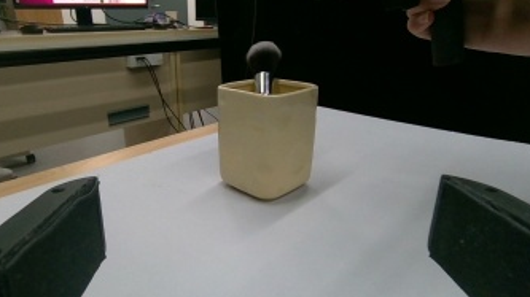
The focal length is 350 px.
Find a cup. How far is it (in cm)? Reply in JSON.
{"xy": [266, 140], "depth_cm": 32.1}
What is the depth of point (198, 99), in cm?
182.3
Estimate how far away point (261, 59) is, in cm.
37.1
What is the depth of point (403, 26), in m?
0.906
